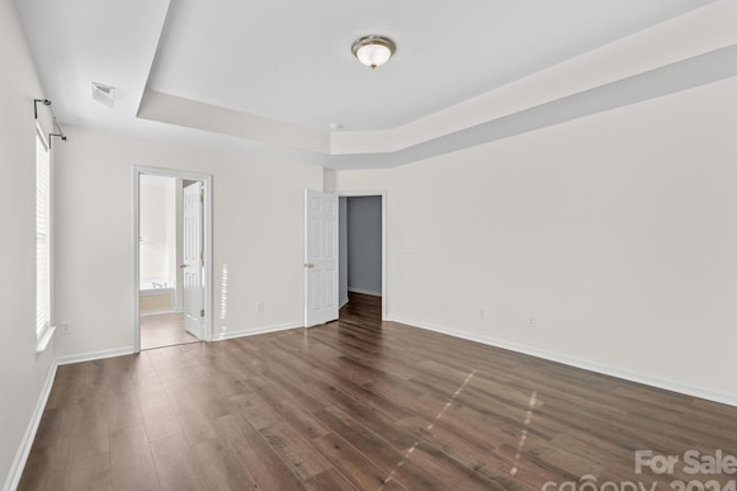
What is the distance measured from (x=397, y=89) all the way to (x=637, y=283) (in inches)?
119

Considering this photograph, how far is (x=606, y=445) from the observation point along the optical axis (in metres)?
2.30

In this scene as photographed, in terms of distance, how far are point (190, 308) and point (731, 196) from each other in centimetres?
610

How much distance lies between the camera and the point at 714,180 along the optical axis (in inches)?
120

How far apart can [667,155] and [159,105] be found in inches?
194

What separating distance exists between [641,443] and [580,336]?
1.57m

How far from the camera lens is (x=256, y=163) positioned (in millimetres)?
5171

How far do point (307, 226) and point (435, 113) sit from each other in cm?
248

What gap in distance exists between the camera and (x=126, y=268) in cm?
412

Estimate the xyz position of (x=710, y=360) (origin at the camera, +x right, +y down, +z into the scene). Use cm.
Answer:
(286, 97, 303)

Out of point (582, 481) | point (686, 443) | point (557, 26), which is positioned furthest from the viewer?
point (557, 26)

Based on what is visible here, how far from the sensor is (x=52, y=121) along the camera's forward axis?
11.6 ft

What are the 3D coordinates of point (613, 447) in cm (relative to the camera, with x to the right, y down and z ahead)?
(156, 129, 228)

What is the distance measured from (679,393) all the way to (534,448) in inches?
72.6

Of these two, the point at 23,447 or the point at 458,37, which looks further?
the point at 458,37

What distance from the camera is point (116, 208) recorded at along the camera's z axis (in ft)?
13.4

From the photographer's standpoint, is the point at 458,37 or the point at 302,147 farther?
the point at 302,147

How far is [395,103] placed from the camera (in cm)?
418

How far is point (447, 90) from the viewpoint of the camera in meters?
3.84

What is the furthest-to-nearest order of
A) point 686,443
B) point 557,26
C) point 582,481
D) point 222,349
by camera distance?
point 222,349, point 557,26, point 686,443, point 582,481

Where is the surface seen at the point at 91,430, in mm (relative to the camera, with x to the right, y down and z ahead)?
(-1920, 1287, 2396)

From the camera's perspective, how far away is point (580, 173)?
3.84 metres

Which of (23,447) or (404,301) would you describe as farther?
(404,301)
